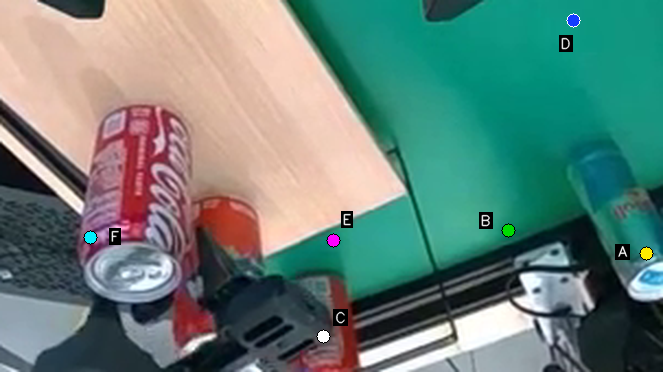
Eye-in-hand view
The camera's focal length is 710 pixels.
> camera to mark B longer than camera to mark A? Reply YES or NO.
YES
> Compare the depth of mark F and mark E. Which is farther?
Mark E, by depth.
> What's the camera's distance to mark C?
About 41.8 cm.
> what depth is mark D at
54.3 cm from the camera.
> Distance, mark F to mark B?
Estimated: 44.7 cm.
